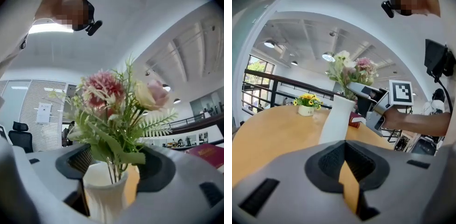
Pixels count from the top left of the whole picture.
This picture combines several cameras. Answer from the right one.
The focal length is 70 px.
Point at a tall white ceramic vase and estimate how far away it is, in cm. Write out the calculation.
Location: (333, 120)
Opposite edges: (326, 119), (348, 125)
Apparent size = sqrt((348 - 326)**2 + (125 - 119)**2) = 23 px
Real size ~ 7.4 cm
Distance = focal length * real size / apparent size = 70 * 7.4 / 23 = 22.5 cm
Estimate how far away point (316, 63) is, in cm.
473.3
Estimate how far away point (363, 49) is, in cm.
269.5
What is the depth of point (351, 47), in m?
2.98
